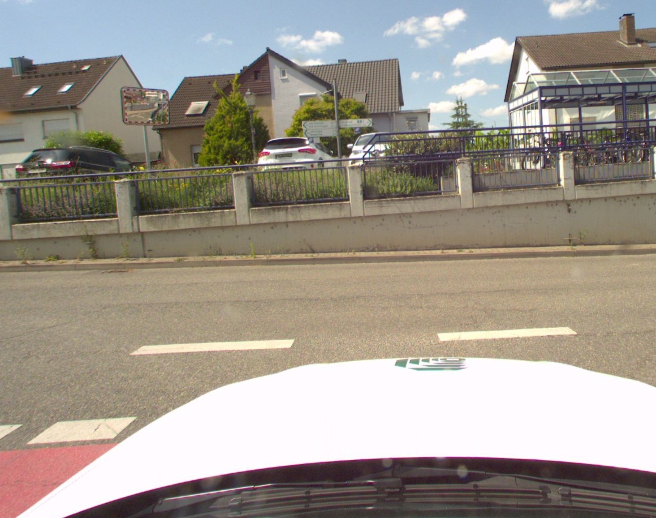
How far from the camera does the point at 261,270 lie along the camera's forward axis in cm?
947

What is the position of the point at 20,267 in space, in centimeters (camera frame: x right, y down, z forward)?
(-624, 6, 1096)

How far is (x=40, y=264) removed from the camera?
1098 cm

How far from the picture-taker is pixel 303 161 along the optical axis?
41.5ft

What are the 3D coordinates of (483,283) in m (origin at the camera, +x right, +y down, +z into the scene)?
(2.62, 0.43, 7.04)

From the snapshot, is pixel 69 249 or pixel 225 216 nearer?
pixel 225 216

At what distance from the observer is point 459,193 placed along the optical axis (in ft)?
32.0

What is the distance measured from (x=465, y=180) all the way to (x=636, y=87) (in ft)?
23.5

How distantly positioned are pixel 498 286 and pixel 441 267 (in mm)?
2077

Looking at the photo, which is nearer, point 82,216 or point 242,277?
point 242,277

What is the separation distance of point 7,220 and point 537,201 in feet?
39.0

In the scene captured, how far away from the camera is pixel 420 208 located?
32.5ft

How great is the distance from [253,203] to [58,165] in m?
7.15

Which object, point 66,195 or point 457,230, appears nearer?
point 457,230

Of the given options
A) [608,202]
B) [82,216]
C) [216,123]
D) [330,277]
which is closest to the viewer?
[330,277]

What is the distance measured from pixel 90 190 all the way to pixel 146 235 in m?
1.57

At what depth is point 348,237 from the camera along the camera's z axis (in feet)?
33.8

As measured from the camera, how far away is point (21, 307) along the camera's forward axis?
290 inches

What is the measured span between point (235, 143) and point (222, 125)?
72.3 inches

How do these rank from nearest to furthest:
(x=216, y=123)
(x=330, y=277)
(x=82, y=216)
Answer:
(x=330, y=277) < (x=82, y=216) < (x=216, y=123)

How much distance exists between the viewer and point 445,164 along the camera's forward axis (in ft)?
34.1

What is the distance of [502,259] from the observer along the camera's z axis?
927 centimetres

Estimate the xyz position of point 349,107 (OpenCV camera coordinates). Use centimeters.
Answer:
(133, -875, 2502)
